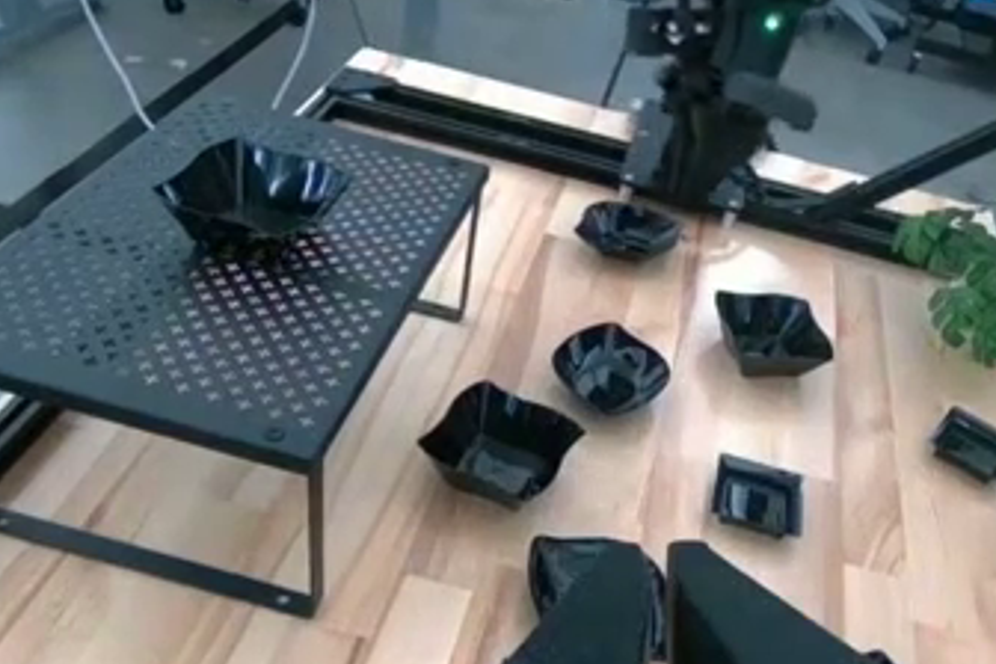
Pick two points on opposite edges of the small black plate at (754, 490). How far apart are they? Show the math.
Physical span ≈ 6.1 cm
Opposite edges: (715, 485), (801, 509)
Span in pixels = √((801 - 715)² + (509 - 485)²) = 89 px
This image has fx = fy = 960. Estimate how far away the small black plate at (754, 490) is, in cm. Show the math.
Depth = focal length × physical span / span in pixels = 960 × 6.1 / 89 = 65.8 cm
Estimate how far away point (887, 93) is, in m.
3.522
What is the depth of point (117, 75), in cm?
261.4
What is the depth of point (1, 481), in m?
0.562
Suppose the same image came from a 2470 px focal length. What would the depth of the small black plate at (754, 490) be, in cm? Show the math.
Depth = focal length × physical span / span in pixels = 2470 × 6.1 / 89 = 169.3 cm
